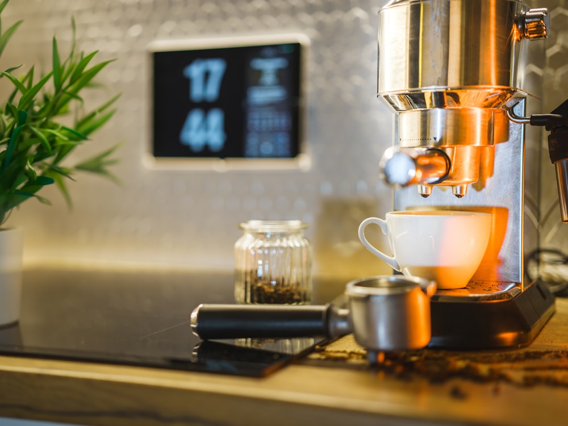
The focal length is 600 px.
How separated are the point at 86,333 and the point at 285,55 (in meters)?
0.74

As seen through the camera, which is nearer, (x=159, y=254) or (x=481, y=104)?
(x=481, y=104)

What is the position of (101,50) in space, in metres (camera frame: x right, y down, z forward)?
(-0.44, -0.39, 1.44)

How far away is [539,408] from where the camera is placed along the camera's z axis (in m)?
0.50

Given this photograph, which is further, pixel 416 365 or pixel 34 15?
pixel 34 15

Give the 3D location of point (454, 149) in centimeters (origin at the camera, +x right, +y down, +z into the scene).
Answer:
(20, -8, 71)

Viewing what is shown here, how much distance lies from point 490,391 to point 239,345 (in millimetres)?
277

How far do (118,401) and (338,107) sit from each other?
0.83 meters

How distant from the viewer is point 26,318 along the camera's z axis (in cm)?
84

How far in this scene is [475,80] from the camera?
2.14 ft

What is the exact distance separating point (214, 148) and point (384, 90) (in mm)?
676

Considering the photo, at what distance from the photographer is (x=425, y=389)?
0.54m

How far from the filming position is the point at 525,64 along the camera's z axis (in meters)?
0.77

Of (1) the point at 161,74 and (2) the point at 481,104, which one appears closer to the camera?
(2) the point at 481,104

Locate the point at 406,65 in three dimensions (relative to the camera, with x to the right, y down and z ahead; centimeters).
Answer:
(14, -17, 68)

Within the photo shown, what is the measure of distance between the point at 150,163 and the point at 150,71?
21cm

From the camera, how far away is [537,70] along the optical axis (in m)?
0.90

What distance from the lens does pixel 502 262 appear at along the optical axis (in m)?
0.78

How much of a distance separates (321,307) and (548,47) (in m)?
0.74

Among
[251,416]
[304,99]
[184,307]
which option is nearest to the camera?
[251,416]

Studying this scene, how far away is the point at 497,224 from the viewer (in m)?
0.78

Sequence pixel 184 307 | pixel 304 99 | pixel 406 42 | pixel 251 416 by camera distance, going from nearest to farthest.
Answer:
pixel 251 416 < pixel 406 42 < pixel 184 307 < pixel 304 99

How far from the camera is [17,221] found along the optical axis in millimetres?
1529
